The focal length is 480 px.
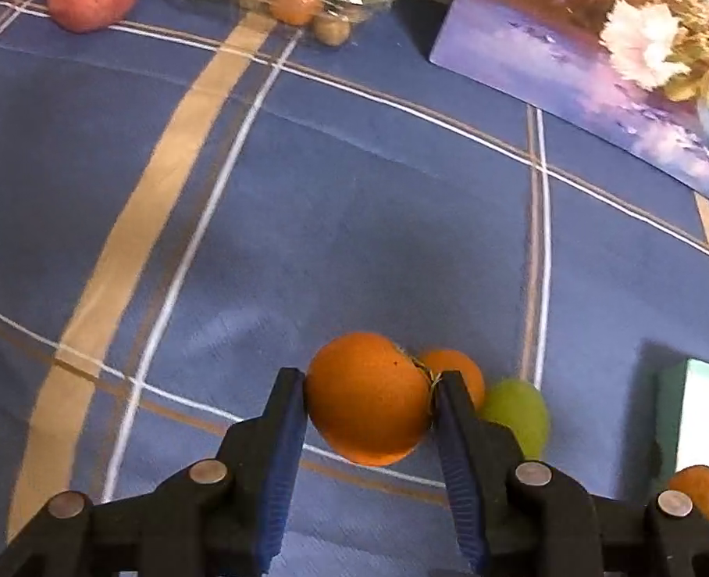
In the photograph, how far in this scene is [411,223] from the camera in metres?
0.270

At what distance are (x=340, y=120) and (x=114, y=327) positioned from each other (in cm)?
18.2

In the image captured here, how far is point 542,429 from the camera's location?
212 millimetres

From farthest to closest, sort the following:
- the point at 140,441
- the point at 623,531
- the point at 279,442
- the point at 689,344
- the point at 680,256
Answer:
the point at 680,256 > the point at 689,344 > the point at 140,441 > the point at 279,442 > the point at 623,531

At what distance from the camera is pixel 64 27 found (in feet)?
0.859

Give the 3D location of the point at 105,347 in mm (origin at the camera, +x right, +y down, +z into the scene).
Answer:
(-116, 29, 203)

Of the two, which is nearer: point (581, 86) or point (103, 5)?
point (103, 5)

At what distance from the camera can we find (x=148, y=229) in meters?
0.230

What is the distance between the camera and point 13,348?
18.8 cm

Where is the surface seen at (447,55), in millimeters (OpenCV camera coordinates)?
(70, -176, 328)

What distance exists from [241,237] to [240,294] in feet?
0.104

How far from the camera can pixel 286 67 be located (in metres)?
0.296

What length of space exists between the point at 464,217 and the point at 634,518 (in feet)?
0.757

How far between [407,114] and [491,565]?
0.289 meters

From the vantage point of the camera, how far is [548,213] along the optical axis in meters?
0.300

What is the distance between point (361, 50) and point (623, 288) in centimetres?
25.5

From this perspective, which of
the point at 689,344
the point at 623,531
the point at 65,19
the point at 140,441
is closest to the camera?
the point at 623,531

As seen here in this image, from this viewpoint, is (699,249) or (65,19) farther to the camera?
(699,249)

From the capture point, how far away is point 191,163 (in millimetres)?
250

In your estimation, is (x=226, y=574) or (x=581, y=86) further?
(x=581, y=86)

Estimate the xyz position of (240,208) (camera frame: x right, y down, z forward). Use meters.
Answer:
(-0.061, -0.042, 0.247)

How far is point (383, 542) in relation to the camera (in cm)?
20.2

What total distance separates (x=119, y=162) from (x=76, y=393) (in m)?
0.129
